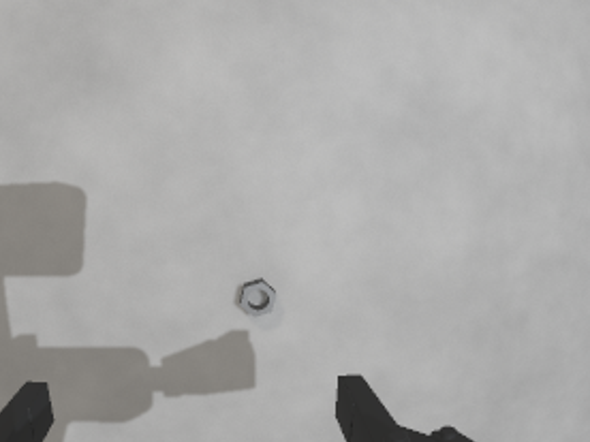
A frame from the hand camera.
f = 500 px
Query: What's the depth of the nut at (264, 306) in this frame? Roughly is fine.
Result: 24 cm
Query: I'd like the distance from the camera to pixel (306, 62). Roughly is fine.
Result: 24 cm
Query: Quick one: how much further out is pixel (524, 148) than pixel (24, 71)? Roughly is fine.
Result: 5 cm
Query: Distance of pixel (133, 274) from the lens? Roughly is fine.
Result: 24 cm
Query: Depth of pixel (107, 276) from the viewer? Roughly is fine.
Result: 23 cm
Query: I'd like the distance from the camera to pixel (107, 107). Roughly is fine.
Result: 22 cm
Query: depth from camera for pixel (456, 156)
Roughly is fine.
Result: 25 cm
